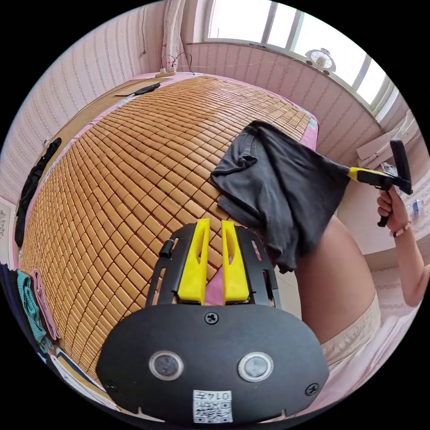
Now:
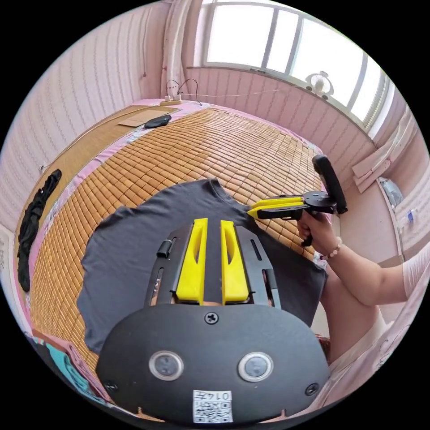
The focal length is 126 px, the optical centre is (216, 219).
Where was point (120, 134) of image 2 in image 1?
[114, 102]
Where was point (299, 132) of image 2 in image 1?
[300, 104]
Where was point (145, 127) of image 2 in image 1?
[135, 94]
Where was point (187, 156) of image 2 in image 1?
[159, 109]
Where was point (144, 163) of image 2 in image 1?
[124, 118]
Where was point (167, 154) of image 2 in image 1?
[144, 109]
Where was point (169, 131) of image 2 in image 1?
[154, 94]
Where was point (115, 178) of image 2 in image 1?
[100, 132]
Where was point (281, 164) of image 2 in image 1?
[254, 112]
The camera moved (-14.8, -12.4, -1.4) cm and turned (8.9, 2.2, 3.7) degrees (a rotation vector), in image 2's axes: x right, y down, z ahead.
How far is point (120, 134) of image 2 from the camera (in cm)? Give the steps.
Match in image 1: (114, 102)
Lens distortion: too large to triangulate
Depth ≈ 48.4 cm
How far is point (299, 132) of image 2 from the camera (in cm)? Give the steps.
Match in image 1: (300, 104)
Lens distortion: too large to triangulate
Depth ≈ 94.2 cm
